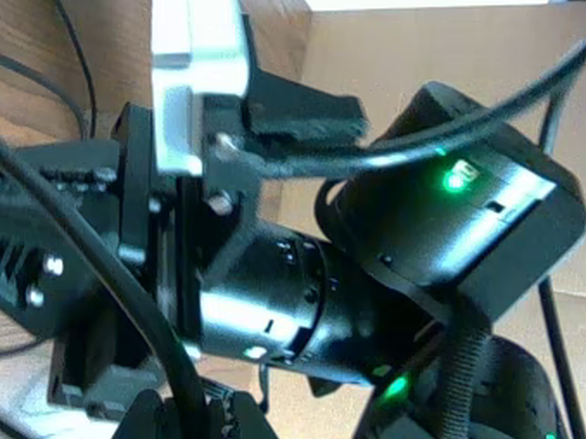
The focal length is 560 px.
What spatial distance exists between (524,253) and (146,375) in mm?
129

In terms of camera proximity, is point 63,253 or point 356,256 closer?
point 63,253

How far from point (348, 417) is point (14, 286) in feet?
2.75

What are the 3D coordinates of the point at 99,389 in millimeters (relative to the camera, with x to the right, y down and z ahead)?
(-62, 55, 173)

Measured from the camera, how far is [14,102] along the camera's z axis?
394 millimetres

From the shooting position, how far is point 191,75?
0.442 feet

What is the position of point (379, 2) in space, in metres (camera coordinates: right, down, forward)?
(0.135, -0.350, 0.941)

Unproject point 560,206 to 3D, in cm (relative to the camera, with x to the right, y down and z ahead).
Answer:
(8.3, -0.4, 19.2)

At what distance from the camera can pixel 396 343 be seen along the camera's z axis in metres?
0.23

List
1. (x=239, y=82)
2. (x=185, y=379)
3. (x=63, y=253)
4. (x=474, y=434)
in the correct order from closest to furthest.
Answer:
(x=185, y=379)
(x=239, y=82)
(x=63, y=253)
(x=474, y=434)

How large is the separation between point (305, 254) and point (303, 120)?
3.26 inches

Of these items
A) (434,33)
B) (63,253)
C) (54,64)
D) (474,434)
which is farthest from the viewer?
(434,33)

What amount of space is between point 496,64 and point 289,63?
12.17 inches

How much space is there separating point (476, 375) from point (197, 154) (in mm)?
144

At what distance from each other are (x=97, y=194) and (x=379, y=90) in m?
0.83

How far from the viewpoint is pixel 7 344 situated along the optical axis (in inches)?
16.60

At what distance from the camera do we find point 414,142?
0.547 ft

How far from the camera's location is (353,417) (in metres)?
0.93

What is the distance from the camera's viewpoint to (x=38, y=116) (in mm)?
419

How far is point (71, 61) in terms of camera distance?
0.45m

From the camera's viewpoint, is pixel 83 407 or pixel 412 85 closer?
pixel 83 407

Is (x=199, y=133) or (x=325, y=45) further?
(x=325, y=45)

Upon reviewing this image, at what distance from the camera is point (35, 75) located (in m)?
0.41
